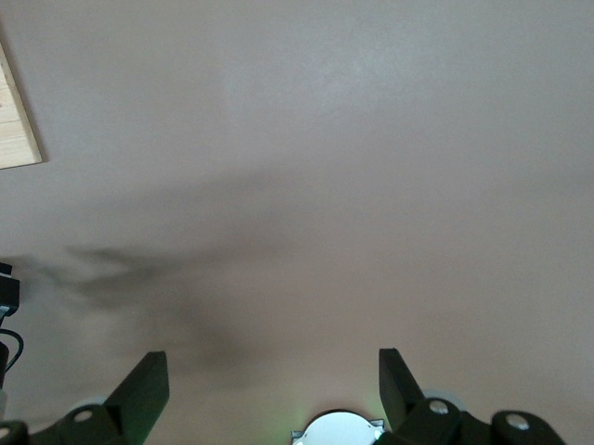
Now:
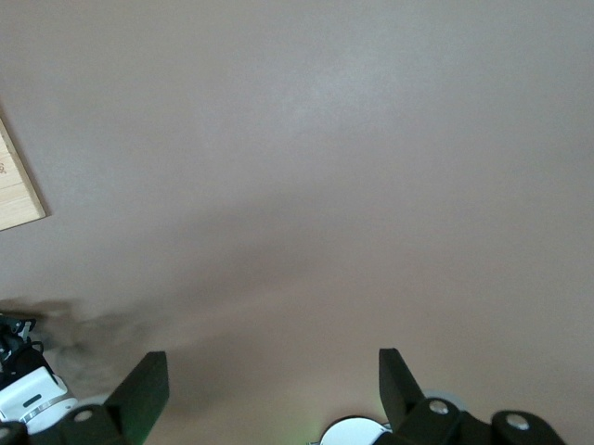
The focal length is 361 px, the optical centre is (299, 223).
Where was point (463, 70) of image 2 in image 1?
[517, 67]
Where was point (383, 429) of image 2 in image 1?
[370, 426]
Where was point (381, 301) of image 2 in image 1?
[389, 299]
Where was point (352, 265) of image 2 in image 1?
[365, 258]
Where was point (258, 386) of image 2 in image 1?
[248, 369]
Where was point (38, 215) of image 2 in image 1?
[33, 159]
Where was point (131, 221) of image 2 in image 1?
[136, 179]
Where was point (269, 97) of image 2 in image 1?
[306, 65]
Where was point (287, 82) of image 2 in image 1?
[328, 50]
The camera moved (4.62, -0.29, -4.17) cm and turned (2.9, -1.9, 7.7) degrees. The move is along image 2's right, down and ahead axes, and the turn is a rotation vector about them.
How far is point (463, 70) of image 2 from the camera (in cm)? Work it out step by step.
In image 1: (517, 67)
Lens distortion: small
Corrected for the turn = (517, 67) rotated by (-2.9, 1.9, -7.7) degrees = (507, 57)
Parallax in x = 507 - 463 = 44 px
Pixels from centre = 507 - 299 = 208 px
Depth = (focal length * move right - pixels from centre * move ahead) / parallax = (361 * 4.62 - 208 * (-4.17)) / 44 = (1667.82 - (-867.36)) / 44 = 2535.18 / 44 = 57.6 cm
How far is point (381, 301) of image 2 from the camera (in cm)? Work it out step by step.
In image 1: (389, 299)
Lens distortion: small
Corrected for the turn = (389, 299) rotated by (-2.9, 1.9, -7.7) degrees = (414, 305)
Parallax in x = 414 - 381 = 33 px
Pixels from centre = 414 - 299 = 115 px
Depth = (focal length * move right - pixels from centre * move ahead) / parallax = (361 * 4.62 - 115 * (-4.17)) / 33 = (1667.82 - (-479.55)) / 33 = 2147.37 / 33 = 65.1 cm
